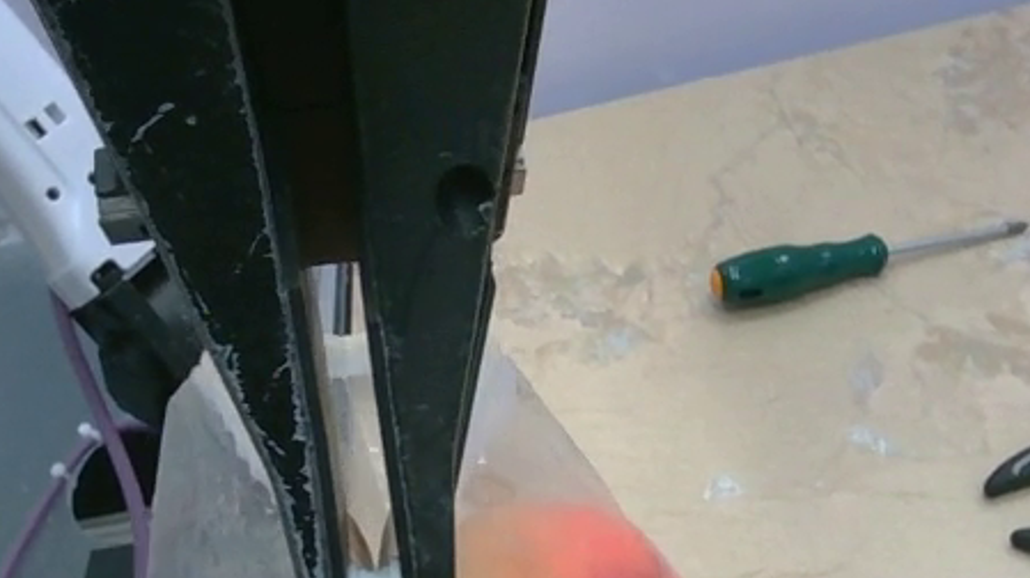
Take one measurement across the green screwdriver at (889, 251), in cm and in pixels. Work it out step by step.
Physical size ≈ 16.5 cm
Edge pixels: (711, 287), (1026, 224)
Apparent size = √((1026 - 711)² + (287 - 224)²) = 321 px
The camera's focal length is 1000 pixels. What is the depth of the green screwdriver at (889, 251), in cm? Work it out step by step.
Distance = focal length × physical size / apparent size = 1000 × 16.5 / 321 = 51.4 cm
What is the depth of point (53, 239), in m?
0.416
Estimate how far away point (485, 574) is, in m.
0.181
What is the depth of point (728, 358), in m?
0.507
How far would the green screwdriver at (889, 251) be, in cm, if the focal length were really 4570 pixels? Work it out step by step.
Distance = focal length × physical size / apparent size = 4570 × 16.5 / 321 = 234.9 cm
